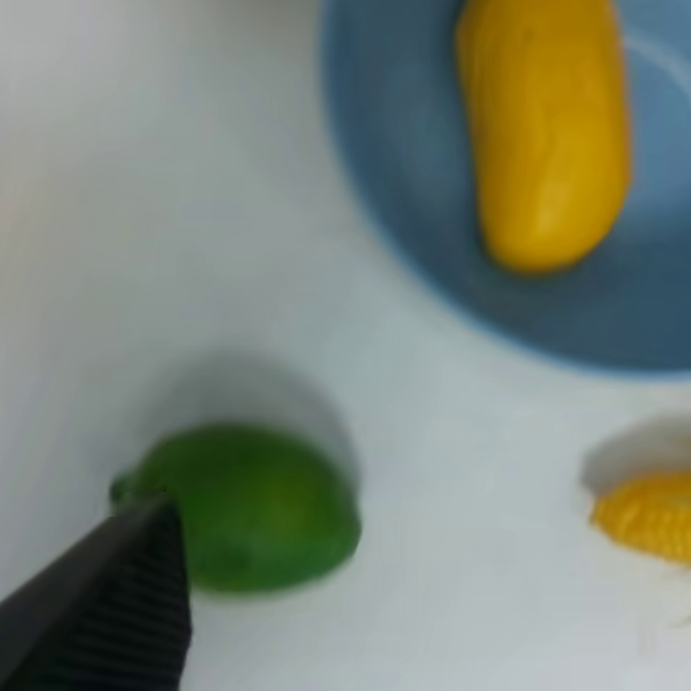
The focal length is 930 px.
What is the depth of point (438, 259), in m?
0.294
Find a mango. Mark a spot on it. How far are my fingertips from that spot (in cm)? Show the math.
Where the fingertips would meet: at (498, 563), depth: about 12.0 cm
Mango: at (542, 100), depth: about 28.3 cm
Forward = object depth - fingertip depth = 28.3 - 12.0 = 16.3 cm
Right of the fingertips: about 2.0 cm
Down from the fingertips: about -9.8 cm
Straight-line distance = sqrt(forward^2 + right^2 + down^2) = sqrt(16.3^2 + 2.0^2 + (-9.8)^2) = 19.1 cm
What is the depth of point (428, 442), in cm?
34.8
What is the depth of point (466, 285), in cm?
29.3
